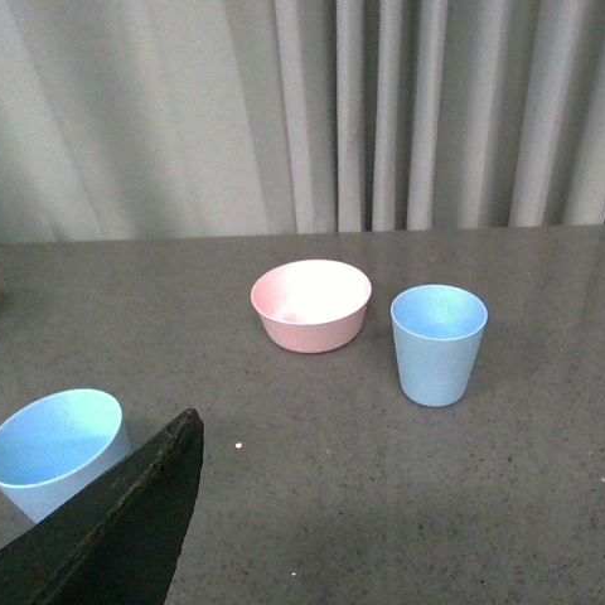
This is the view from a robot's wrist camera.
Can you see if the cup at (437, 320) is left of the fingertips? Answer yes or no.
No.
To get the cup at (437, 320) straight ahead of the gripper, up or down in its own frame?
Down.
